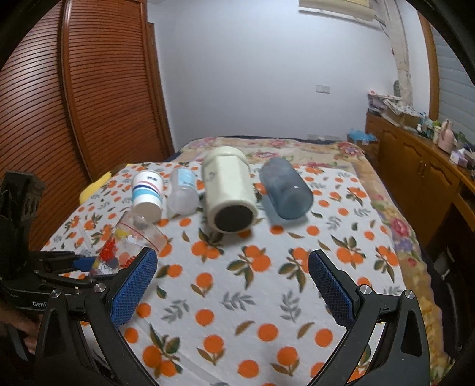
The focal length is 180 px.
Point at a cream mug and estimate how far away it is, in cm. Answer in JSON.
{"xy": [229, 193], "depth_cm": 23.1}
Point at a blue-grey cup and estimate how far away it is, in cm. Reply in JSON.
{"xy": [284, 188], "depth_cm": 25.8}
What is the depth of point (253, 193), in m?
0.25
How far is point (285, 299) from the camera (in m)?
0.17
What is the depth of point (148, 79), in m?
1.02
